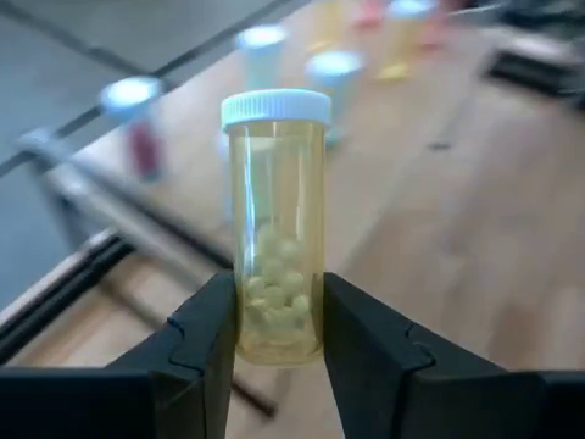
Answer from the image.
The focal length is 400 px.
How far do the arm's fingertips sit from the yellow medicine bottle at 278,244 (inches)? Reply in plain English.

Measured from the fingertips, the yellow medicine bottle at 278,244 is 0.8 in away.

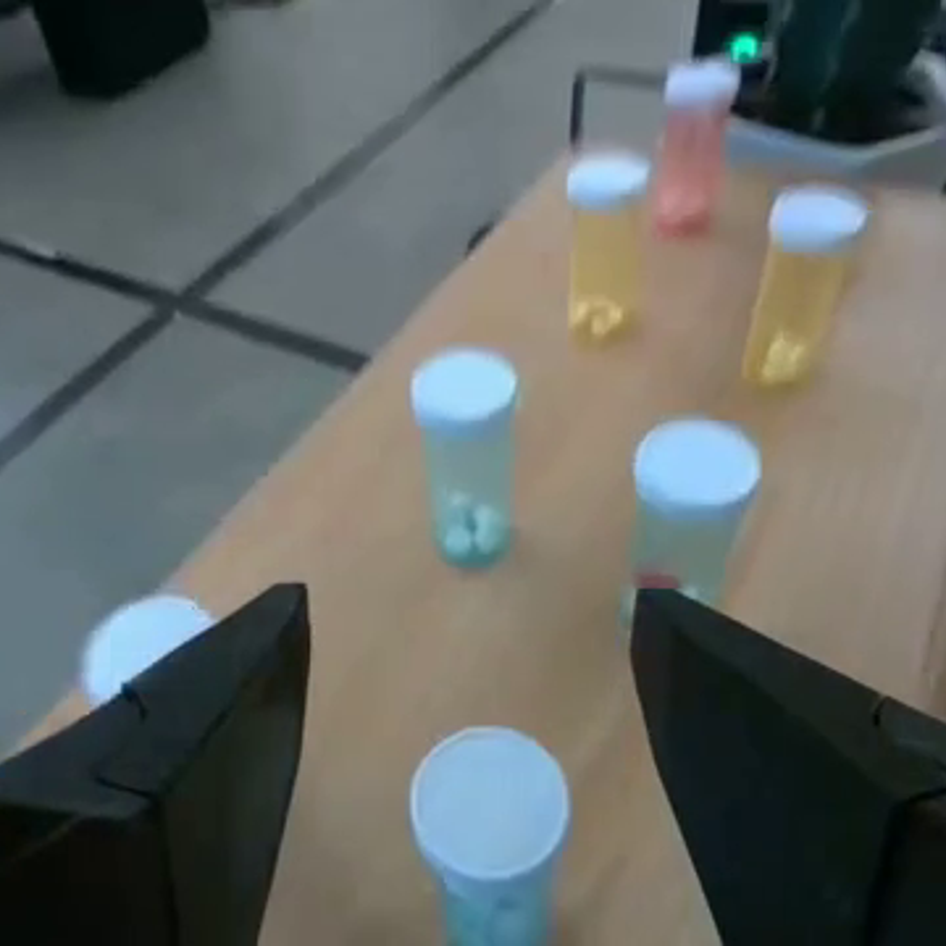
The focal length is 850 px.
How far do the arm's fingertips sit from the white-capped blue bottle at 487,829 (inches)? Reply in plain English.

Measured from the fingertips, the white-capped blue bottle at 487,829 is 2.4 in away.

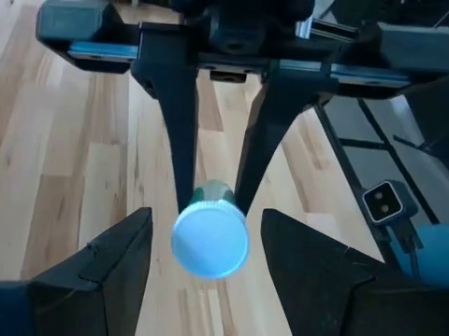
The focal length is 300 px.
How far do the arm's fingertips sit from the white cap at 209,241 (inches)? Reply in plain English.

Measured from the fingertips, the white cap at 209,241 is 0.3 in away.

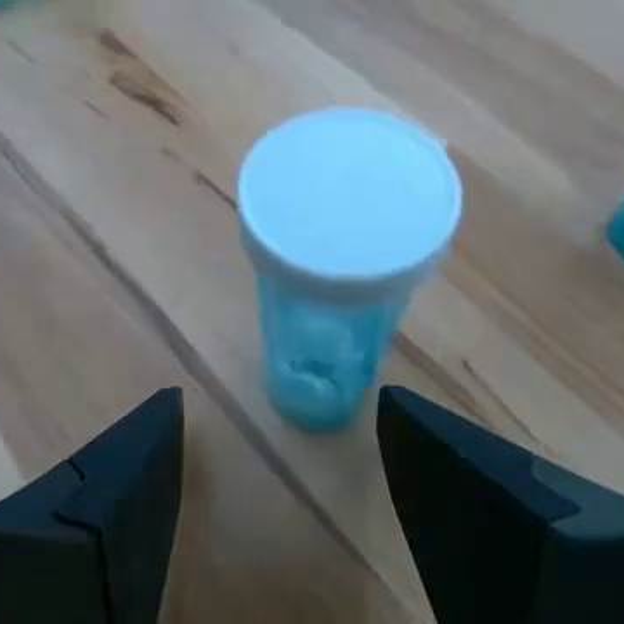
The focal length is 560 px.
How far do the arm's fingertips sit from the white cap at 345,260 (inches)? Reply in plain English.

Measured from the fingertips, the white cap at 345,260 is 2.1 in away.

